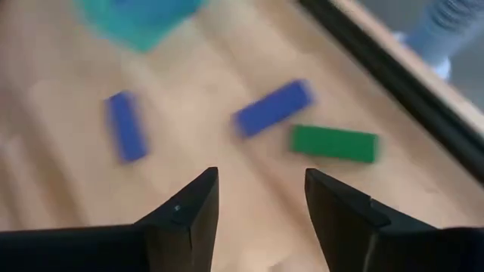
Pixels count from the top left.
Would the blue block @ (290, 99) have a bigger row number than the green block @ (316, 140) in an image array where row 0 is the top? Answer: no
Would a gripper nudging the green block @ (316, 140) straight to the image's vertical midline push it right or left? Answer: left
